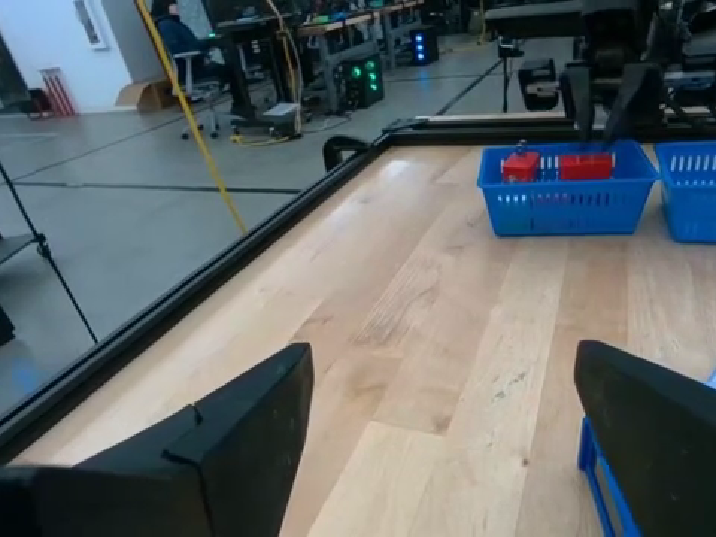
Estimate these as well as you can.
<question>Estimate the camera's range to the surface at column 424, row 209. [centimeters] Reply in plain English.</question>
<answer>The estimated depth of the surface at column 424, row 209 from the camera is 53.5 centimeters.</answer>
<question>Which one is more in the foreground, the surface at column 445, row 96 or the surface at column 136, row 257? Reply in plain English.</question>
<answer>From the camera's viewpoint, the closer of the surface at column 445, row 96 and the surface at column 136, row 257 is the surface at column 136, row 257.</answer>
<question>How far away from the viewer does the surface at column 609, row 308 sit (centimeters)? Reply in plain English.</question>
<answer>The photo places the surface at column 609, row 308 at a depth of 33.4 centimeters.</answer>
<question>What is the true 3D distance from the surface at column 397, row 272 to the surface at column 76, row 352 (centimeters)? Reply in plain English.</question>
<answer>A straight line from the surface at column 397, row 272 to the surface at column 76, row 352 would be 193.3 centimeters long.</answer>
<question>What's the difference between how far the surface at column 76, row 352 is and how far the surface at column 709, row 294 is from the camera (centimeters)? Reply in plain English.</question>
<answer>The distance from the camera to the surface at column 76, row 352 exceeds that to the surface at column 709, row 294 by 164.1 centimeters.</answer>
<question>how about the surface at column 397, row 272, is it farther than 20 centimeters from the camera</question>
<answer>Yes</answer>
<question>Distance of the surface at column 445, row 96 relative to the surface at column 424, row 209 (centimeters)? Reply in plain English.</question>
<answer>The segment joining the surface at column 424, row 209 and the surface at column 445, row 96 has a length of 433.9 centimeters.</answer>
